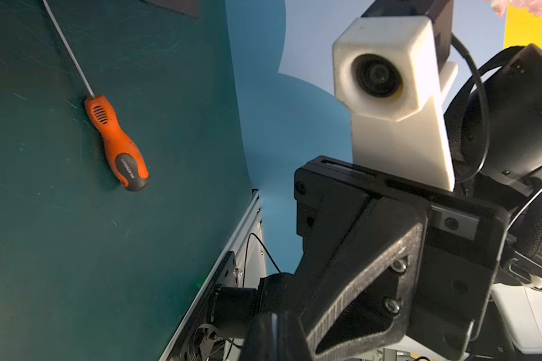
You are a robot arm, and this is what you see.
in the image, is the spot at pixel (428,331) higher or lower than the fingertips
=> Lower.
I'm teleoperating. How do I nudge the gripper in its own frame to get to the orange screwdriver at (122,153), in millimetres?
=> Left by 130 millimetres, down by 39 millimetres, forward by 164 millimetres.
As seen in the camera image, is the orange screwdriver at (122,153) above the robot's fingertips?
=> Yes.
